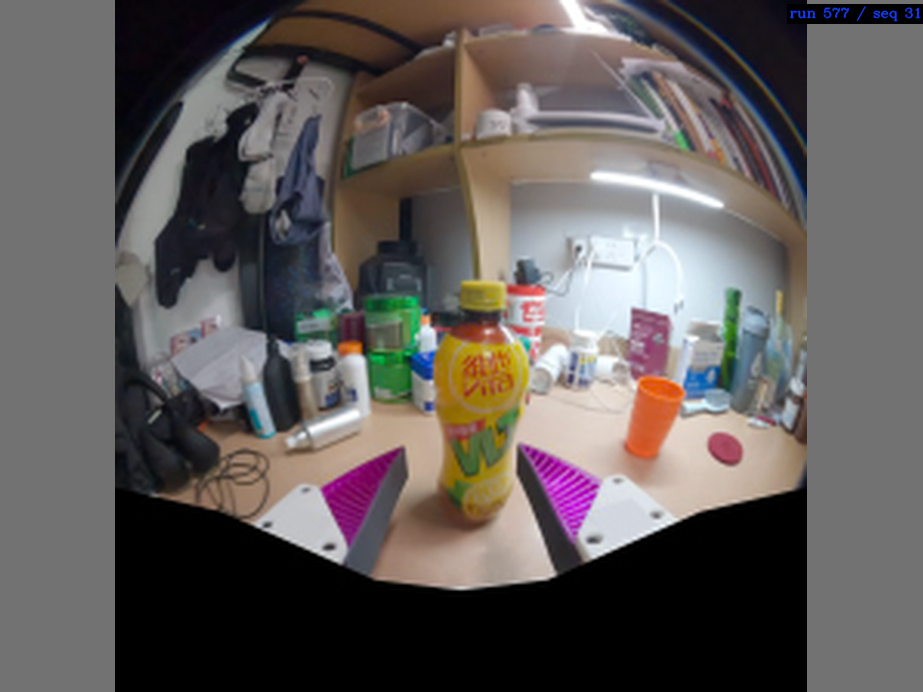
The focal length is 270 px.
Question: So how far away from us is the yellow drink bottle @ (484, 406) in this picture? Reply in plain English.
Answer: Estimated at 16.7 cm.

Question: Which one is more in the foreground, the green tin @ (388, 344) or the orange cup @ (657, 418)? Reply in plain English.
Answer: Should be the orange cup.

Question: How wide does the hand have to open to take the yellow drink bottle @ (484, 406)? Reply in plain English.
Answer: roughly 5.8 cm

